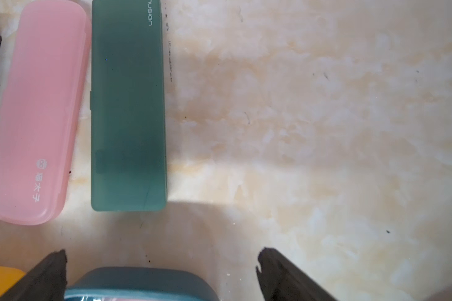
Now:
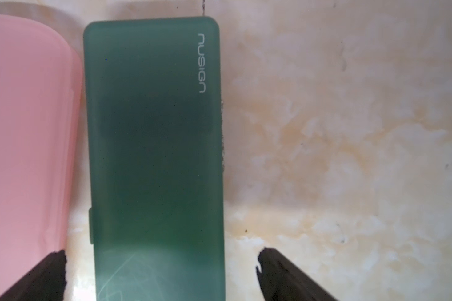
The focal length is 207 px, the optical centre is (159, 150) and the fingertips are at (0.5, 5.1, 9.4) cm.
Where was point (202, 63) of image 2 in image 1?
[150, 12]
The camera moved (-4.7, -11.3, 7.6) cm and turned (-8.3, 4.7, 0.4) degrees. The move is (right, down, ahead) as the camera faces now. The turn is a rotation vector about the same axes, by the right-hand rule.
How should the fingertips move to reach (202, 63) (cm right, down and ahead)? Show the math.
Same point in image 1: (150, 12)
Lens distortion: small, but non-square pixels can throw off triangulation
Estimated depth: about 10.5 cm
Right of the camera: about 2.2 cm
Down from the camera: about -4.1 cm
From the fingertips = (right, down, depth) - fingertips = (2.2, -4.1, 10.5) - (0.5, 5.1, 9.4) = (1.7, -9.2, 1.1) cm
Would closing now pinch that exact spot? no
